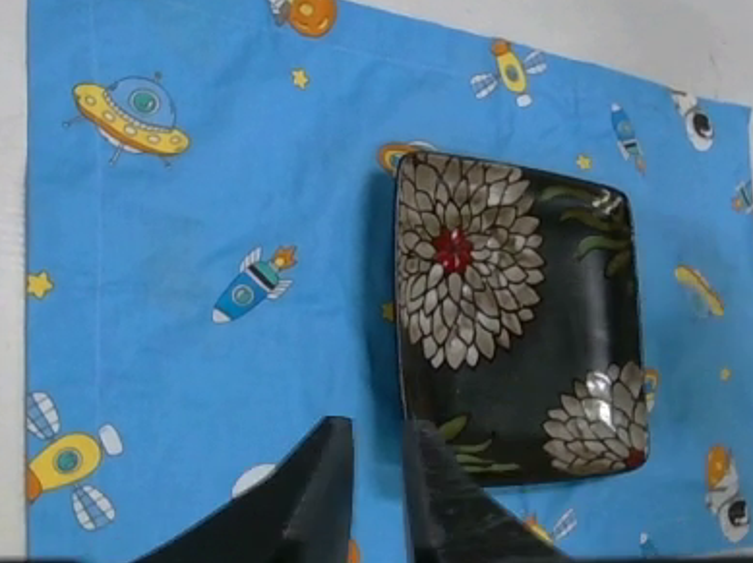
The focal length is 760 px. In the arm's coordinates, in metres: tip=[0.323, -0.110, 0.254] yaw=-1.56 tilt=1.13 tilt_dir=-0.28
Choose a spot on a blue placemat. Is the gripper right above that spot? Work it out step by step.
Blue placemat: at (225, 115)
Spot straight below the gripper: (122, 456)
Gap right in the picture ~ 0.042 m
Gap up in the picture ~ 0.179 m
Picture right, in the arm's axes = (cos(yaw), sin(yaw)) = (cos(-1.56), sin(-1.56)) = (0.011, -1.000)
Picture up, in the arm's axes = (-sin(yaw), cos(yaw)) = (1.000, 0.011)
Move = gap right * picture right + gap up * picture up = 0.042 * (0.011, -1.000) + 0.179 * (1.000, 0.011) = (0.179, -0.040) m
New position = tip + move = (0.323, -0.110) + (0.179, -0.040) = (0.502, -0.150) m
Distance to move = sqrt(0.179**2 + (-0.040)**2) = 0.183 m
Lined up (within 0.02 m)? 0.183 >= 0.02, so no
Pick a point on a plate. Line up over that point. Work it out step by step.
Plate: at (517, 291)
Spot straight below the gripper: (122, 456)
Gap right in the picture ~ 0.232 m
Gap up in the picture ~ 0.104 m
Picture right, in the arm's axes = (cos(yaw), sin(yaw)) = (cos(-1.56), sin(-1.56)) = (0.011, -1.000)
Picture up, in the arm's axes = (-sin(yaw), cos(yaw)) = (1.000, 0.011)
Move = gap right * picture right + gap up * picture up = 0.232 * (0.011, -1.000) + 0.104 * (1.000, 0.011) = (0.107, -0.231) m
New position = tip + move = (0.323, -0.110) + (0.107, -0.231) = (0.430, -0.341) m
Distance to move = sqrt(0.107**2 + (-0.231)**2) = 0.255 m
Lined up before the move (within 0.02 m)? 0.255 >= 0.02, so no
